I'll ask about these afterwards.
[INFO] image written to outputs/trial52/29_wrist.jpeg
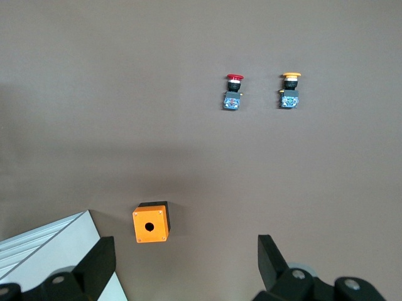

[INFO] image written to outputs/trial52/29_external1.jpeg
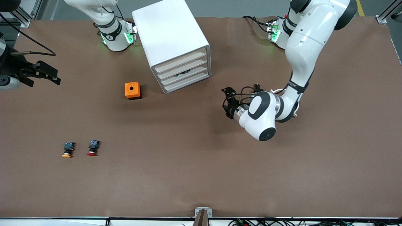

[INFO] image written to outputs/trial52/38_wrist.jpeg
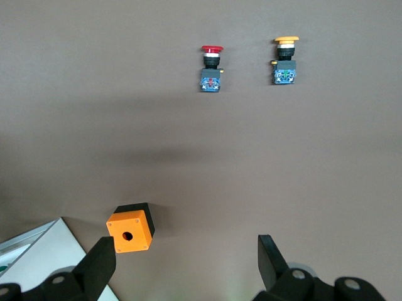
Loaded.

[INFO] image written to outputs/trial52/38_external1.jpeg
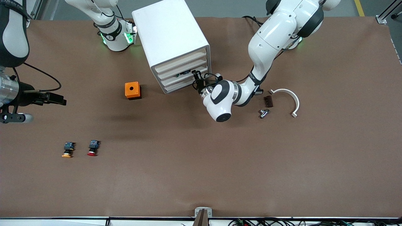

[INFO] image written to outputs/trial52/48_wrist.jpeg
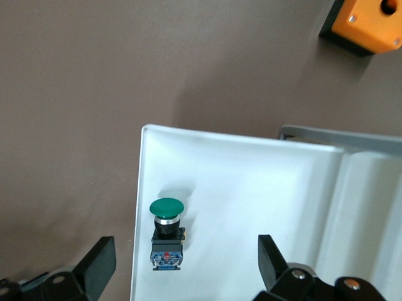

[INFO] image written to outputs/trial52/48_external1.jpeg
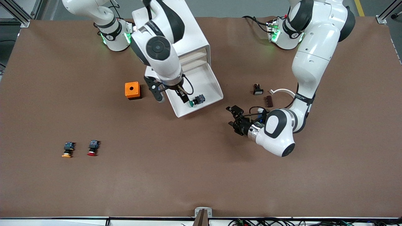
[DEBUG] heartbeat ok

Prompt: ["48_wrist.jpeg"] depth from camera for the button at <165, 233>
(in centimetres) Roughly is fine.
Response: 27

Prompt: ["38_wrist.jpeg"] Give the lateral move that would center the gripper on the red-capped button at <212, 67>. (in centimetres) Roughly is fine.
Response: 3 right

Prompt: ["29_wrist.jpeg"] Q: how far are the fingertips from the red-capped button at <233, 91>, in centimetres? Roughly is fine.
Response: 44

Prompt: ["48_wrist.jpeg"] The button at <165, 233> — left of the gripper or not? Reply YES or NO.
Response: YES

